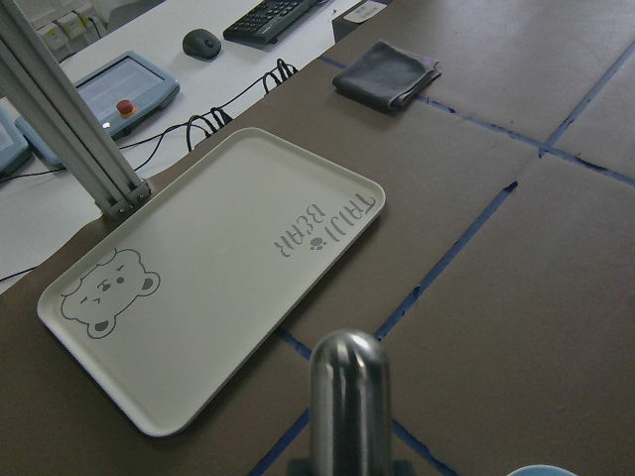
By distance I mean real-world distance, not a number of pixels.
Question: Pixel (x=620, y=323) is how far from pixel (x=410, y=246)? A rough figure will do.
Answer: approx. 21 centimetres

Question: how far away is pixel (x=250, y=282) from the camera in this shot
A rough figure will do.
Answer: approx. 52 centimetres

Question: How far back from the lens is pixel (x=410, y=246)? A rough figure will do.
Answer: approx. 52 centimetres

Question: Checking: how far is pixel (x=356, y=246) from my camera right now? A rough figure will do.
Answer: approx. 53 centimetres

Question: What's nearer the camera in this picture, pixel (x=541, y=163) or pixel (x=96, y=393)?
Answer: pixel (x=96, y=393)

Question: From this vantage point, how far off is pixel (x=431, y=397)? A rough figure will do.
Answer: approx. 42 centimetres

